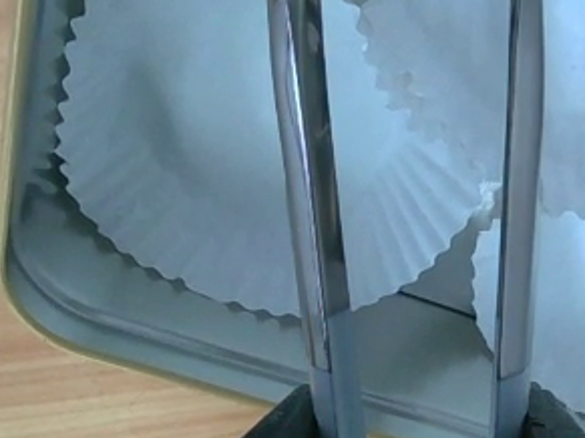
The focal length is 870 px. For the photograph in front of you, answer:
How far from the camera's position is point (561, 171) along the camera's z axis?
179mm

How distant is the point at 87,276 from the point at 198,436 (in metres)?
0.104

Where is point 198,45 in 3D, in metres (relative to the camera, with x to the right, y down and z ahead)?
(-0.018, -0.035, 0.187)

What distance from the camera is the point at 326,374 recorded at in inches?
5.39

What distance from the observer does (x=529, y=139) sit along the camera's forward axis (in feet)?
0.584

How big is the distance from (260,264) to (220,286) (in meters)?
0.011

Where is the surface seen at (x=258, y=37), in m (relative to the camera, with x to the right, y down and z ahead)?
(-0.006, -0.036, 0.184)

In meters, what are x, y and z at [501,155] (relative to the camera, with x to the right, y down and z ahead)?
(0.043, -0.013, 0.176)

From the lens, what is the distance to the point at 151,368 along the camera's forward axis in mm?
178

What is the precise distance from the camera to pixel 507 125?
17.6cm

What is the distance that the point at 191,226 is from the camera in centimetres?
20.8

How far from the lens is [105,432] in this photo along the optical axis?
0.281 m

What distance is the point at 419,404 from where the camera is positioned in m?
0.194

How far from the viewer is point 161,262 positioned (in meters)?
0.203
